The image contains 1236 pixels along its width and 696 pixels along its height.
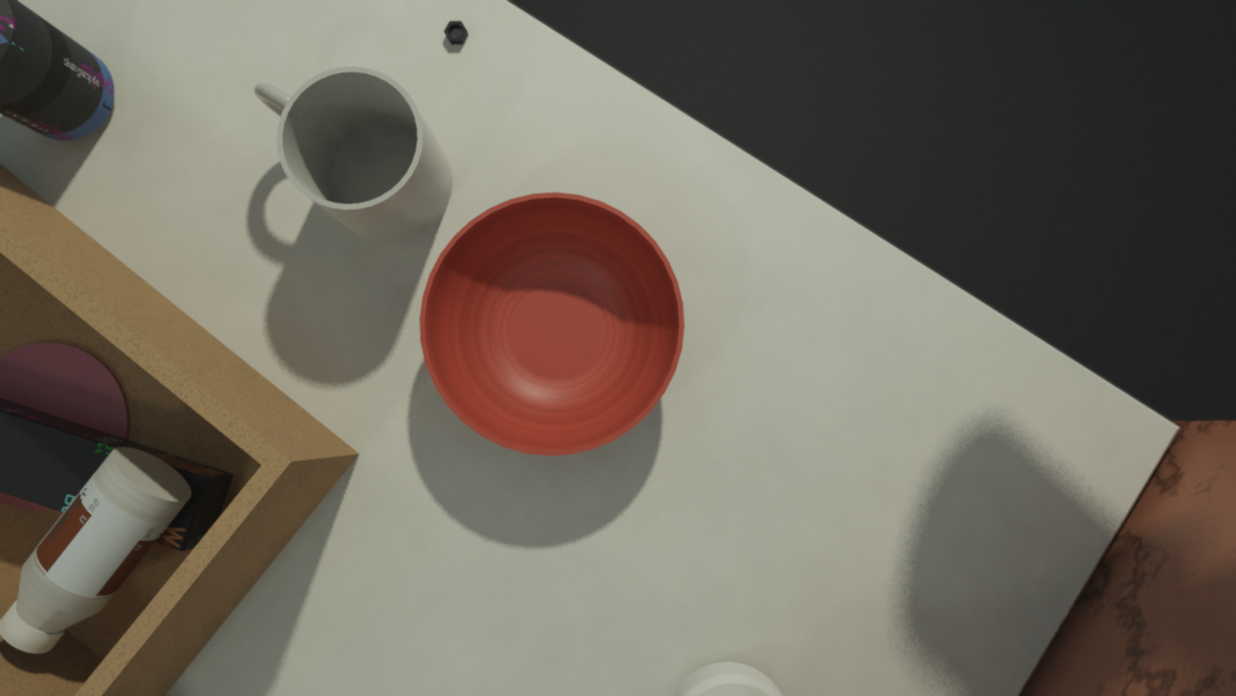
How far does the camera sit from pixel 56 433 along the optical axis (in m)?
0.531

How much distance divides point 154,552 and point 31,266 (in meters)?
0.195

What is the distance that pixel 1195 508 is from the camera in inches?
20.79

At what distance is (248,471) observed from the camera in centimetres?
57.0

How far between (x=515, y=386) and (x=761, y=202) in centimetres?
19.2

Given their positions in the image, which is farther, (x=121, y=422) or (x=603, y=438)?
(x=121, y=422)

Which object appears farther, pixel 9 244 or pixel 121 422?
pixel 121 422

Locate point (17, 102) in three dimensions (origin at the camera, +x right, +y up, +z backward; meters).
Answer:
(-0.335, 0.137, -0.521)

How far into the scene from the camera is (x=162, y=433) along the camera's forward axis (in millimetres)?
572

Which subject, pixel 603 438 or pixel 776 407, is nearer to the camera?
pixel 603 438

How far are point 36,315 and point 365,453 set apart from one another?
22.1 cm

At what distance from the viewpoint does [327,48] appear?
0.595 meters

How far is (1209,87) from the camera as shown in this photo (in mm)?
1534

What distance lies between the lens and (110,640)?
56.2 centimetres

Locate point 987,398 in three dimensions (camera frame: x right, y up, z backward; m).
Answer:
(0.228, -0.031, -0.576)

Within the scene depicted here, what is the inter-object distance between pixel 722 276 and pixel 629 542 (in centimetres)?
17.4

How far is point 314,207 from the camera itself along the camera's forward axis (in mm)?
586
